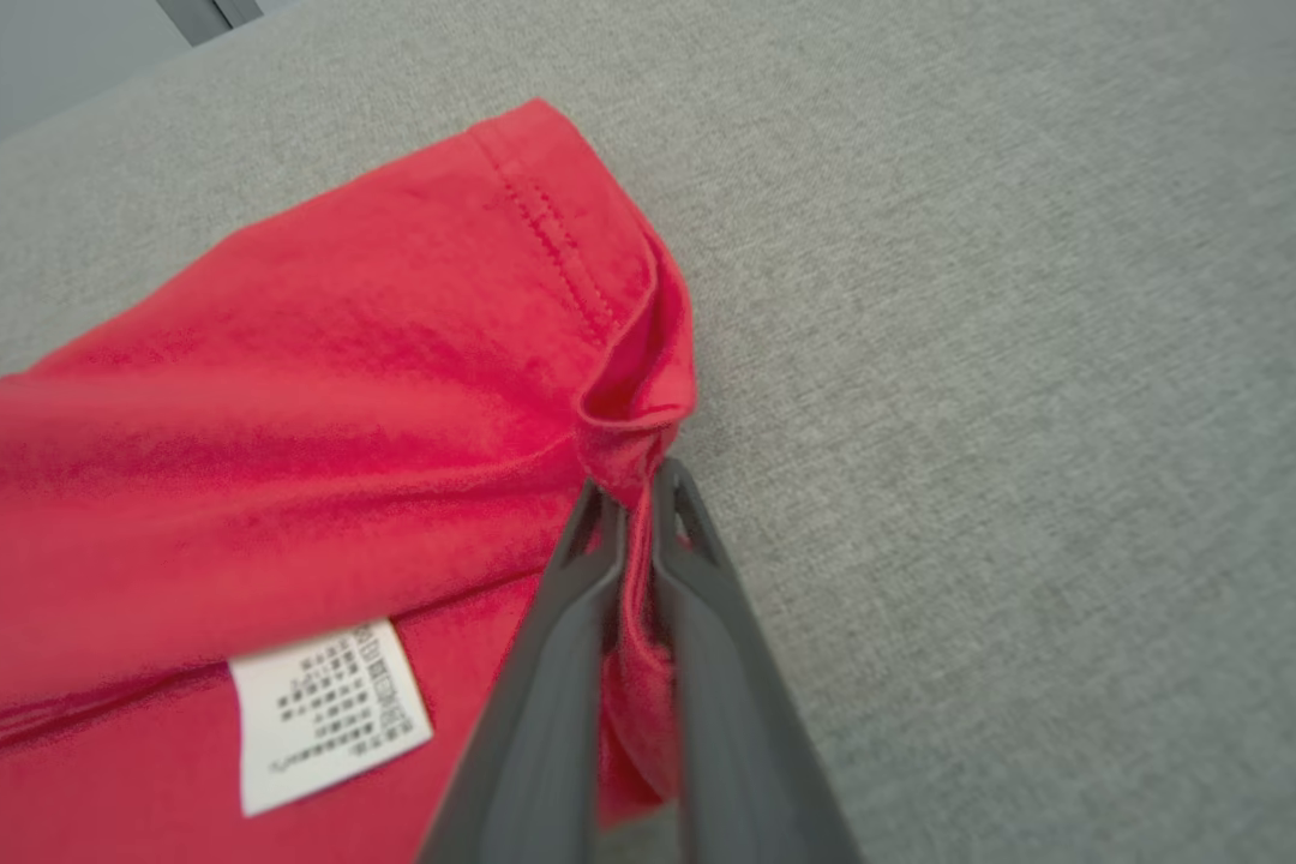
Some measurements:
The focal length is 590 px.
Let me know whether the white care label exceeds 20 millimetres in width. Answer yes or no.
yes
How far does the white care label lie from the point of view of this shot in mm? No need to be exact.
93 millimetres from the camera.
